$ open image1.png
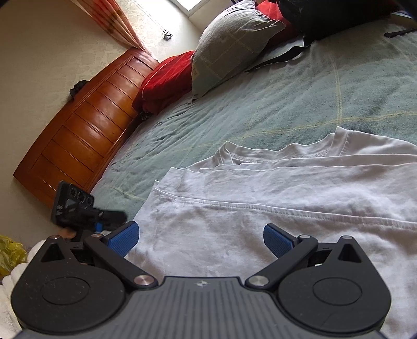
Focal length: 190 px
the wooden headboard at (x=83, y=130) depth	44.8 in
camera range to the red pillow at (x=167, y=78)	38.1 in
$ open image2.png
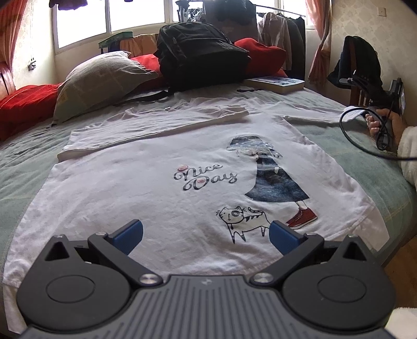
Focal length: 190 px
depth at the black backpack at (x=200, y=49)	23.1 in
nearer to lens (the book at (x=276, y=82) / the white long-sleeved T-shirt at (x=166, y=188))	The white long-sleeved T-shirt
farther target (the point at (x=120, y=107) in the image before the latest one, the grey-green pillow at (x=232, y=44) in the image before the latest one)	The point at (x=120, y=107) in the image before the latest one
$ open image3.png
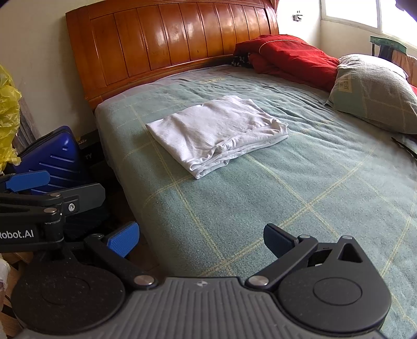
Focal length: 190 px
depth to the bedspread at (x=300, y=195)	10.5 in
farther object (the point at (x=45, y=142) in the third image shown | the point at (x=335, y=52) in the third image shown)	The point at (x=335, y=52) in the third image shown
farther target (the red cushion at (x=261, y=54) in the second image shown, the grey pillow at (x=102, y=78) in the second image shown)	The red cushion
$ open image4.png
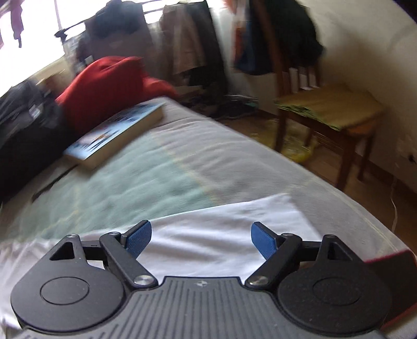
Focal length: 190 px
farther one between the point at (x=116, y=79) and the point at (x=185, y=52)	The point at (x=185, y=52)
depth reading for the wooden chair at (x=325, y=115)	20.6 in
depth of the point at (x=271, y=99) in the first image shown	12.9 in
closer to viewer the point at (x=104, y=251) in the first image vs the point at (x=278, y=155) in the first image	The point at (x=104, y=251) in the first image
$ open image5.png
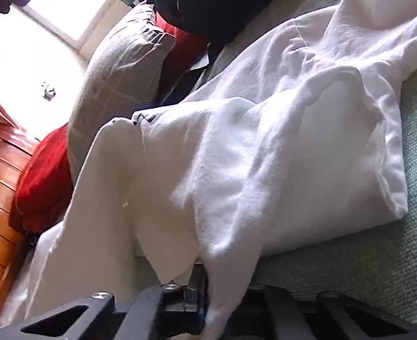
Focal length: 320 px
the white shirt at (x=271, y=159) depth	3.9 in
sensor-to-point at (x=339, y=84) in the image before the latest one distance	28.6 in
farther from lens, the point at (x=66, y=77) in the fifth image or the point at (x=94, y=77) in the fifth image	The point at (x=66, y=77) in the fifth image
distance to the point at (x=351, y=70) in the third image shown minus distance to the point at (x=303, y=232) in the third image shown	10.6 in
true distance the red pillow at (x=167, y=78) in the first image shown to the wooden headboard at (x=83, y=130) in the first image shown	27.0 in
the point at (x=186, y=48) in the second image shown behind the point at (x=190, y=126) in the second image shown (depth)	9.2 in
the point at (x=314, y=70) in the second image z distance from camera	65.8 in
